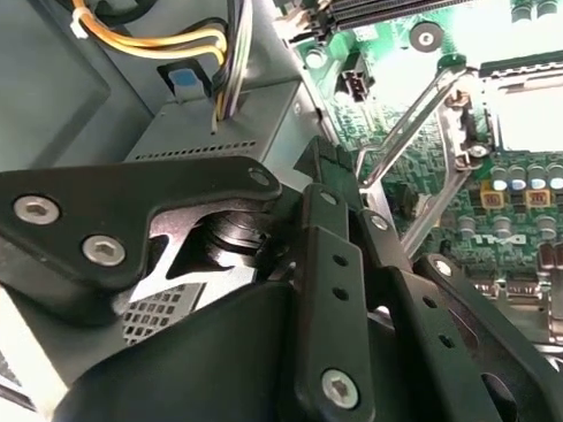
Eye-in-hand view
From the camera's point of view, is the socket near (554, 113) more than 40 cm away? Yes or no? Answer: No.
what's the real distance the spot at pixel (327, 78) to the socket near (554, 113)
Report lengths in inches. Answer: Around 3.4 in.
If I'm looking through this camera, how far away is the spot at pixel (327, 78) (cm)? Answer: Around 18.7 cm.
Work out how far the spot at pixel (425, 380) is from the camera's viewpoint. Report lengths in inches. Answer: Around 3.0 in.
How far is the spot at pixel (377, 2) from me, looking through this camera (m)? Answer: Around 0.149 m.
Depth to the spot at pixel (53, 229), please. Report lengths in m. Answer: Around 0.075 m.
